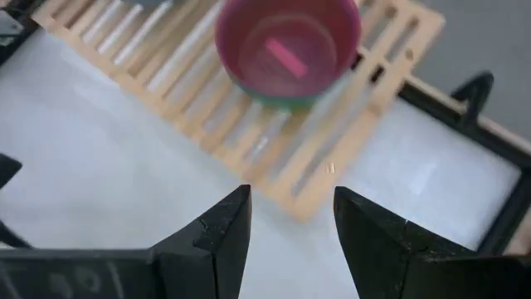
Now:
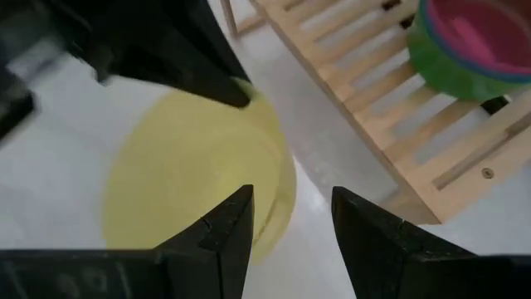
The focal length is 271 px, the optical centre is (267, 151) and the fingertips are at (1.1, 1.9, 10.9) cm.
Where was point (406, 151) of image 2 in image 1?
[262, 172]
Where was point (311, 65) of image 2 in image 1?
[166, 120]
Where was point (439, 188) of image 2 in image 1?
[296, 195]
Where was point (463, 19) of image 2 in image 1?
[274, 40]
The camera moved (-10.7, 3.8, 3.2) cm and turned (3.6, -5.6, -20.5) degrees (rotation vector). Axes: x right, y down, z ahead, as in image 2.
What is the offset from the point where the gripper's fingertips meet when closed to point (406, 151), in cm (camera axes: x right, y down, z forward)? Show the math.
Match in image 1: (262, 172)
Lens distortion: small
With the camera's turn undone = (262, 172) rotated by (-3.6, 5.6, 20.5) degrees = (278, 191)
Parallax in x = 278 - 406 = -128 px
Pixels from centre = 278 - 267 = 11 px
Depth = (focal length * move right - pixels from centre * move ahead) / parallax = (271 * (-10.7) - 11 * 3.2) / (-128) = (-2899.7 - 35.2) / (-128) = -2934.9 / (-128) = 22.9 cm
Right of the camera = (x - centre x) * depth / focal length = (406 - 267) * 22.9 / 271 = 11.7 cm
Down from the camera = (y - centre y) * depth / focal length = (151 - 151) * 22.9 / 271 = 0.0 cm
From the fingertips = (right, down, depth) - fingertips = (11.7, 0.0, 22.9) - (1.1, 1.9, 10.9) = (10.6, -1.9, 12.0) cm
Between the fingers? no
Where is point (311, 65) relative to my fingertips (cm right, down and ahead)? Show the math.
Match in image 1: (166, 120)
Lens distortion: small
With the camera's turn undone = (166, 120) rotated by (-3.6, 5.6, 20.5) degrees = (209, 110)
Parallax in x = 209 - 311 = -102 px
Pixels from centre = 209 - 267 = -58 px
Depth = (focal length * move right - pixels from centre * move ahead) / parallax = (271 * (-10.7) - (-58) * 3.2) / (-102) = (-2899.7 - (-185.6)) / (-102) = -2714.1 / (-102) = 26.6 cm
Right of the camera = (x - centre x) * depth / focal length = (311 - 267) * 26.6 / 271 = 4.3 cm
Down from the camera = (y - centre y) * depth / focal length = (65 - 151) * 26.6 / 271 = -8.4 cm
From the fingertips = (right, down, depth) - fingertips = (4.3, -8.4, 26.6) - (1.1, 1.9, 10.9) = (3.2, -10.3, 15.7) cm
Between the fingers? no
